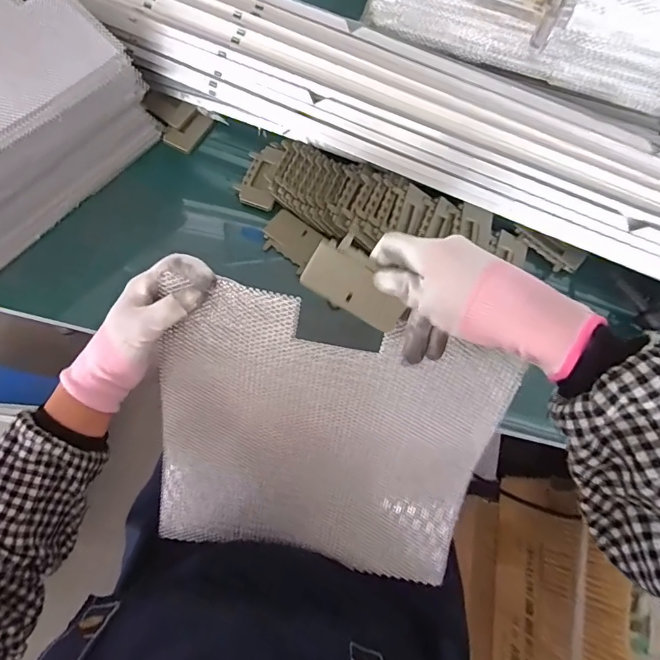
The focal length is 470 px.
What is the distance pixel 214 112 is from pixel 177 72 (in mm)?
77

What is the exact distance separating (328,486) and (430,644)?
178 mm

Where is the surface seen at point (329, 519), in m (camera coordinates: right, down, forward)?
(-0.004, 0.209, 0.556)

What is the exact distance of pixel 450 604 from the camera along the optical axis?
55.4cm

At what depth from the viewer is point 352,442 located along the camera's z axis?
505 millimetres

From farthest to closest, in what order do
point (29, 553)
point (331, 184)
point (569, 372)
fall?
1. point (331, 184)
2. point (29, 553)
3. point (569, 372)

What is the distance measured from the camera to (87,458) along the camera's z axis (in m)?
0.401

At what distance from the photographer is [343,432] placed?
1.625 ft

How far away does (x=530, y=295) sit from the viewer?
1.012ft

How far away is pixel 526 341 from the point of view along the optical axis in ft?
1.010

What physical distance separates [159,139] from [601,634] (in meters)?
0.782

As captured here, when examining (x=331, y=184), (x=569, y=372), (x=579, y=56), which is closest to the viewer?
(x=569, y=372)

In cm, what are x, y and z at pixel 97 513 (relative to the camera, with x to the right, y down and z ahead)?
(-53.3, 41.3, 107.5)

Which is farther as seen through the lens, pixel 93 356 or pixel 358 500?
pixel 358 500

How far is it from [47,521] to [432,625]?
0.394 meters

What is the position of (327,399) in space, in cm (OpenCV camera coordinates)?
(-0.5, 6.4, 46.3)

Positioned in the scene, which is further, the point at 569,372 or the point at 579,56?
the point at 579,56

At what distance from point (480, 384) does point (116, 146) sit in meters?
0.481

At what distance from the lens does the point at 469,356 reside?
0.421 meters

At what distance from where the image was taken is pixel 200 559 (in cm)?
54.3

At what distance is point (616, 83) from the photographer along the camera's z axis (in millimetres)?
475

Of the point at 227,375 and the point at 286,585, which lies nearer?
the point at 227,375

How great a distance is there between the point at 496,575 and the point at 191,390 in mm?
680
